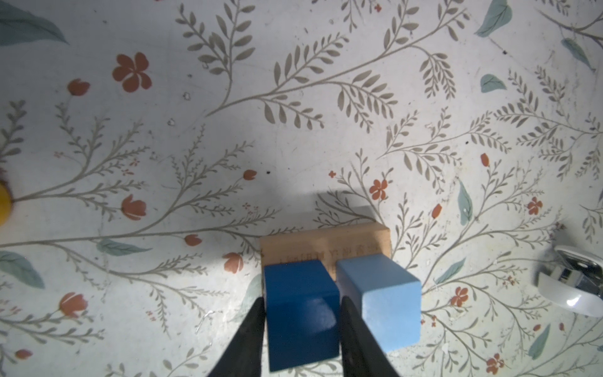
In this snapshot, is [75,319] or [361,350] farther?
[75,319]

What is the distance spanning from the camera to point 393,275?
99 millimetres

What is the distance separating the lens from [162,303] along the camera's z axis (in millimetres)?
114

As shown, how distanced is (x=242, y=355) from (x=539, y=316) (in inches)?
10.18

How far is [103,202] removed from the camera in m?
0.103

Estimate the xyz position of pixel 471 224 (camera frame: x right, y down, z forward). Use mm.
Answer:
(124, 25, 155)

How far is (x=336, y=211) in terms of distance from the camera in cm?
13.0

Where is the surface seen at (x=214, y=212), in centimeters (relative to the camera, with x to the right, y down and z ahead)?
(-4.7, 1.2, 11.5)

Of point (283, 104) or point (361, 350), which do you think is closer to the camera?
point (361, 350)

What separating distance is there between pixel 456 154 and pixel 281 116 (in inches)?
4.78

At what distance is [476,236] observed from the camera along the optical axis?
157 mm

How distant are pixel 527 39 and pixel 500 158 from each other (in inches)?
3.05

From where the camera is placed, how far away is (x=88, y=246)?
0.341 feet

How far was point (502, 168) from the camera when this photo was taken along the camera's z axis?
0.155m

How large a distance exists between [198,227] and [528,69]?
241 millimetres

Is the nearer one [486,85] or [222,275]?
[222,275]

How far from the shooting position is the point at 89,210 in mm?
102

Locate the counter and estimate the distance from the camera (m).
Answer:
(293,97), 0.117 m
